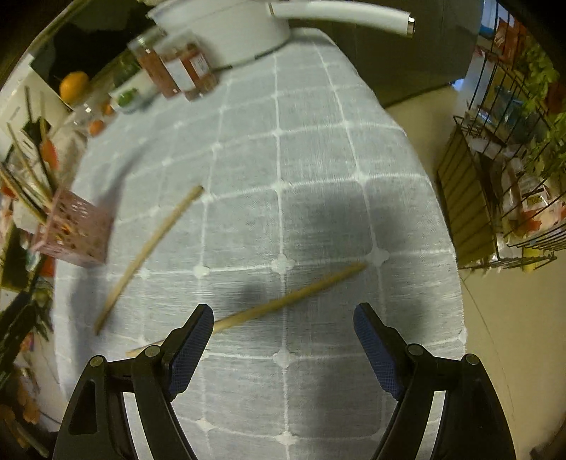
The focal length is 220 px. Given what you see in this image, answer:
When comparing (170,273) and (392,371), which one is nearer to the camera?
(392,371)

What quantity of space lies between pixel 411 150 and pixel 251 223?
17.1cm

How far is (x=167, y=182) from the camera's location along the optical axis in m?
0.217

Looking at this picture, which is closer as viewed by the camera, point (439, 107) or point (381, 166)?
point (381, 166)

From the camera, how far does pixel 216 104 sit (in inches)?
9.44

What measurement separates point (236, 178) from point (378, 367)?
18.8 centimetres

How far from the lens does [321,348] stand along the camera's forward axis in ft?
0.459

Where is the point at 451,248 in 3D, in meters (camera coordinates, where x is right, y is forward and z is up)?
(0.135, 0.138, 0.000)

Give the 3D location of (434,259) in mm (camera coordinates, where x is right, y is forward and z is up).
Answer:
(115, 139, -8)

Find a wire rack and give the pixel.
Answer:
(513,170)

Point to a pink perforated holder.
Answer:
[76, 235]

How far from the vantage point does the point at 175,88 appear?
266mm

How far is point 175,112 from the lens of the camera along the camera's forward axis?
0.849ft

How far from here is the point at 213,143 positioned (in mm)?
218

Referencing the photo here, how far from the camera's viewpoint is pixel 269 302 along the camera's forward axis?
15.8 cm

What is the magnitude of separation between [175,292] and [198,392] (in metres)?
0.092

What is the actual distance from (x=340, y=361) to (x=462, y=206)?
1.327 feet

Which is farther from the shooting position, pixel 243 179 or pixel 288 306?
pixel 243 179

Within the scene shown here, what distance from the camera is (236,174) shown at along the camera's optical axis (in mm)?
198
